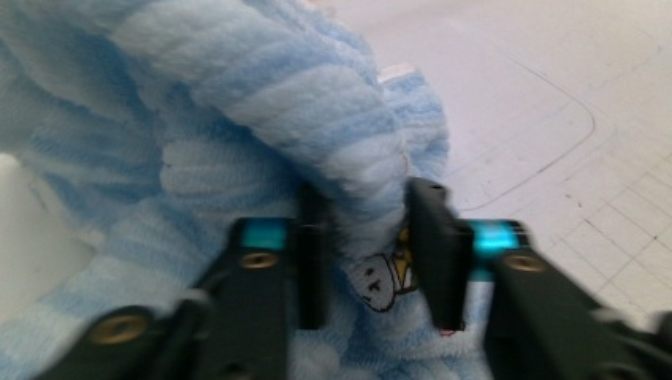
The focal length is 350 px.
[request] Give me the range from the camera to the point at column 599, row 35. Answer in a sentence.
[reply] That's 0.283 meters.
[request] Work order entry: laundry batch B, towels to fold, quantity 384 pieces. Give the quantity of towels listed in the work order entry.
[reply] 384 pieces
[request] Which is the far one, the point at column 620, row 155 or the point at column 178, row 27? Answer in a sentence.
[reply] I think the point at column 620, row 155.
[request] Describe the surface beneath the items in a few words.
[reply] White surface with drawn lines
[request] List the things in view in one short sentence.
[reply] A light blue striped fuzzy cloth with a cartoon design, two black gripper fingers and a white surface with lines on it are in view.
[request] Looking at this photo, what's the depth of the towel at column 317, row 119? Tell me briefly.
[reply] Approximately 0.075 meters.
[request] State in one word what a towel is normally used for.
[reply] Drying
